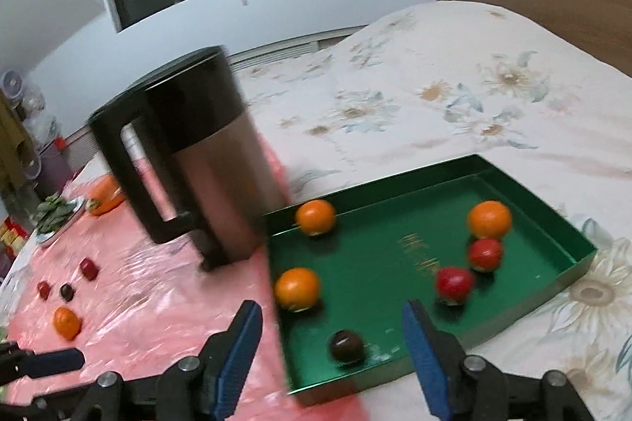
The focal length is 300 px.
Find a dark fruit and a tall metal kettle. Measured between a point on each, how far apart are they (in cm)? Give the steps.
Dark fruit: pixel (346, 346), depth ≈ 20.0 cm
Tall metal kettle: pixel (196, 156), depth ≈ 26.1 cm
Offset in the image plane ≈ 21.0 cm
Depth offset = 26.1 − 20.0 = 6.1 cm
Straight-line distance = √(offset in the image plane² + depth offset²) = √(21.0² + 6.1²) = 21.9 cm
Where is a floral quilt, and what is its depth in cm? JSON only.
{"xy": [556, 123], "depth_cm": 40.4}
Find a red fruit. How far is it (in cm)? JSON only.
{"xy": [484, 253], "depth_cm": 23.4}
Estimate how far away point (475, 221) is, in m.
0.27
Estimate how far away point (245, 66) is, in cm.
173.0
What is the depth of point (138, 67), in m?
1.49
